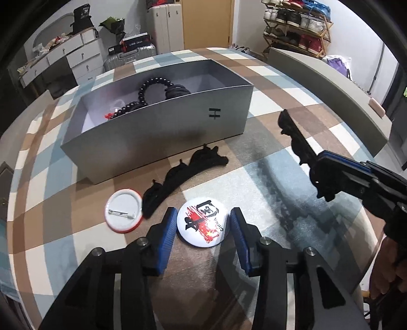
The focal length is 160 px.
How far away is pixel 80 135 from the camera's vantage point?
3.63 inches

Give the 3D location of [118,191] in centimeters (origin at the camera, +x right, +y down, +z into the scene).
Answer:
(-8.2, 1.8, 13.4)

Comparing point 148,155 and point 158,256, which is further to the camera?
point 148,155

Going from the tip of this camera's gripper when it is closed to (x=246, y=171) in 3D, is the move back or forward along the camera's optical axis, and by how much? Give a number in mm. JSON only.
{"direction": "forward", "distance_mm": 21}

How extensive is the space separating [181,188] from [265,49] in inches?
72.54

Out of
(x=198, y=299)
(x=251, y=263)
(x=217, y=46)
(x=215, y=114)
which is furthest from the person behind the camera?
(x=217, y=46)

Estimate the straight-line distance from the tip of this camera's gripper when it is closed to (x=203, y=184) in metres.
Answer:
0.028

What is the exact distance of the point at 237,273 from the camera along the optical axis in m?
0.102

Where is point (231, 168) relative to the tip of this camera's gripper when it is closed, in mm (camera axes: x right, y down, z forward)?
(28, -40, 23)

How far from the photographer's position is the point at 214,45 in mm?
1724

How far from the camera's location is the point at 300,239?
0.371ft

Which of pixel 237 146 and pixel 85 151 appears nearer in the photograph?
pixel 85 151

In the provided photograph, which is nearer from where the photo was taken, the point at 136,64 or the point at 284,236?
the point at 284,236

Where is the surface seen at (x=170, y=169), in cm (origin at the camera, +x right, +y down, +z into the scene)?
(-3.3, -0.5, 15.3)

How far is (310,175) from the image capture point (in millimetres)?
100

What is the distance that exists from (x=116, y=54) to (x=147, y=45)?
10.90 inches

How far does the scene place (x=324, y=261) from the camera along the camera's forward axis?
0.172 ft

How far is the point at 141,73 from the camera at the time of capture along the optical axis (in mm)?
154

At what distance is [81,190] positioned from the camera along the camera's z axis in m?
0.138

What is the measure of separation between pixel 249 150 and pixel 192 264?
0.126m

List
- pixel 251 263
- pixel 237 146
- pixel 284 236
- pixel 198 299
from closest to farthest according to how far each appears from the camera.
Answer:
pixel 251 263
pixel 198 299
pixel 284 236
pixel 237 146

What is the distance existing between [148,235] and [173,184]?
5.9 centimetres

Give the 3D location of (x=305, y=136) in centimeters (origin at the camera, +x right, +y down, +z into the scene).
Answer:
(14.4, -5.2, 18.3)

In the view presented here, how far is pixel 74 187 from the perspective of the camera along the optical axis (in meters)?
0.140

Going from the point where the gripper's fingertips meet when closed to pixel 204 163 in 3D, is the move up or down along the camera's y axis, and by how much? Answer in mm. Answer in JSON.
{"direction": "up", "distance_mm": 44}

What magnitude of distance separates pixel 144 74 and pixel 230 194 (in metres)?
0.174

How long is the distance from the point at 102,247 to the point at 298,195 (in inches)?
7.72
